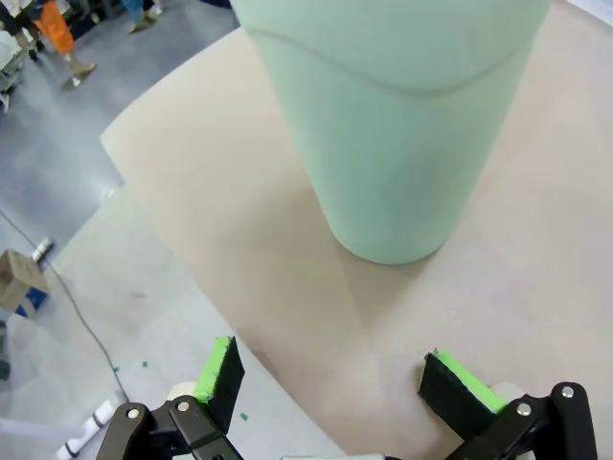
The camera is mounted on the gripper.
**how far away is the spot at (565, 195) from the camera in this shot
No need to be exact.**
15 cm

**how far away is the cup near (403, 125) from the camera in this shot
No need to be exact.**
8 cm

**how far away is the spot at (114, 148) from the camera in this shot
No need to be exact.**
24 cm

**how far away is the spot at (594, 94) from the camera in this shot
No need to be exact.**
18 cm

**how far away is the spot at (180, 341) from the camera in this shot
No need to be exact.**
111 cm

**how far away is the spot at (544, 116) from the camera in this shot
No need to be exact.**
17 cm

